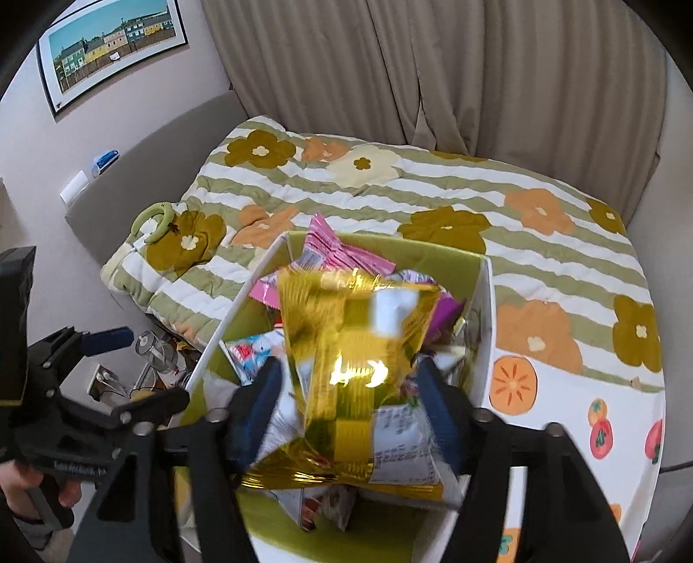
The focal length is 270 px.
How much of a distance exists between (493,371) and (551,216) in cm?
75.5

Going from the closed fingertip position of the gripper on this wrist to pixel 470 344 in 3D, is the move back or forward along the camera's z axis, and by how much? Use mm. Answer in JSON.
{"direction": "forward", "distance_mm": 135}

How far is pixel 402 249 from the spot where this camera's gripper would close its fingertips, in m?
0.195

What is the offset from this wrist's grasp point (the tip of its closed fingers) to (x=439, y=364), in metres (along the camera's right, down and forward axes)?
(0.094, 0.034, 0.125)

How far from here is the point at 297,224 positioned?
2.650 ft

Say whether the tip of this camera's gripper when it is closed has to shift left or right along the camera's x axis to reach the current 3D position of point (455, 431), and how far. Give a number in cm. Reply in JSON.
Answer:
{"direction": "right", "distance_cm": 3.4}

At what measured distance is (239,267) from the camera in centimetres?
73.0

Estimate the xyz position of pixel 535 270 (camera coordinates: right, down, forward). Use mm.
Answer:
(519, -67, 596)

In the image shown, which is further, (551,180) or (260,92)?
(260,92)

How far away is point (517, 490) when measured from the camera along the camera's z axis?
0.205 m

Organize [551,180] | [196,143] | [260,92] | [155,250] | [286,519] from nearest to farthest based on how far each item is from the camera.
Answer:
[286,519]
[155,250]
[551,180]
[196,143]
[260,92]

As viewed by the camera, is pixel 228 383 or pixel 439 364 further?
pixel 439 364

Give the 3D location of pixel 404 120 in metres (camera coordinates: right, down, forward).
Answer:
(0.266, -0.805, 1.011)

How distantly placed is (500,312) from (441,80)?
0.915 meters

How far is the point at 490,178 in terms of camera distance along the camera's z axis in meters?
0.829

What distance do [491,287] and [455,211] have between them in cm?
59.7

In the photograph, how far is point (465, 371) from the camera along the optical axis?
0.248m

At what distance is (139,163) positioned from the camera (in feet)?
2.427

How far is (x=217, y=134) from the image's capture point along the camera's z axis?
1022mm

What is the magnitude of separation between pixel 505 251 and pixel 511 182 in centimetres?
37.8

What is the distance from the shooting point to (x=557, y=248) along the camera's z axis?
62.9 centimetres

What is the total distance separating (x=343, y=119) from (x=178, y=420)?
143.5 cm

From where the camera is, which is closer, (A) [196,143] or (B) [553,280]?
(B) [553,280]

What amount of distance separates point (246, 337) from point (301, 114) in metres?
1.369

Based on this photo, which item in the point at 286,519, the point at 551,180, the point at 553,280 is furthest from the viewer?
the point at 551,180

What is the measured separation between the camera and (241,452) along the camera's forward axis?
6.5 centimetres

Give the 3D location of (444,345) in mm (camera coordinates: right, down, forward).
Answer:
(110, 57, 284)
